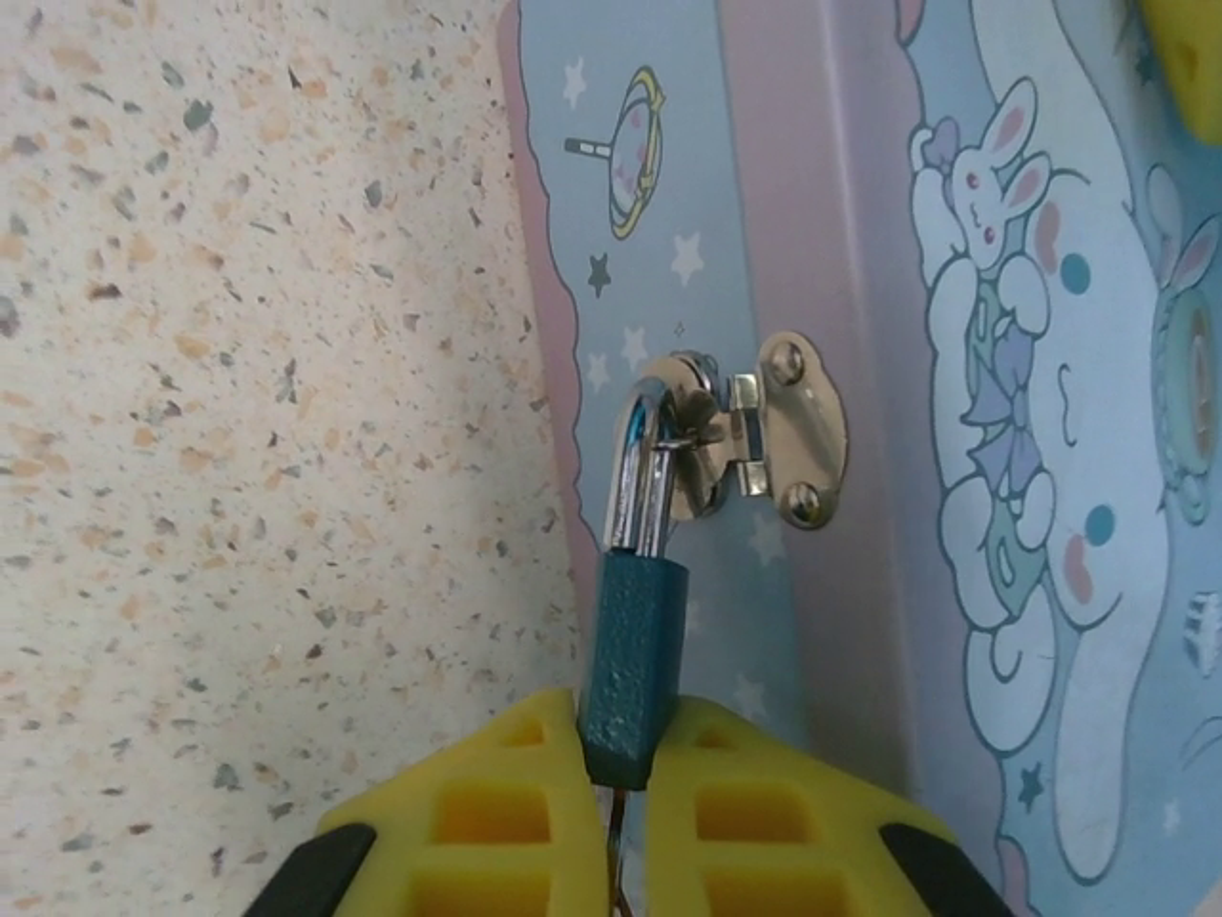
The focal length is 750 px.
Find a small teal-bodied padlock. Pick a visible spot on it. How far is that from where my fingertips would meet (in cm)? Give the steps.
Where the fingertips would meet: pixel (624, 743), depth ≈ 9.3 cm
Small teal-bodied padlock: pixel (631, 692), depth ≈ 7.9 cm
Ahead = object depth − fingertip depth = 7.9 − 9.3 = -1.4 cm
Right of the fingertips ≈ 0.0 cm
Down from the fingertips ≈ -1.1 cm
Straight-line distance = √(ahead² + right² + down²) = √((-1.4)² + 0.0² + (-1.1)²) = 1.8 cm
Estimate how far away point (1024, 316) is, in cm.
8.9
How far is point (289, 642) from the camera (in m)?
0.115
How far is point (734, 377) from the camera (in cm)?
9.2
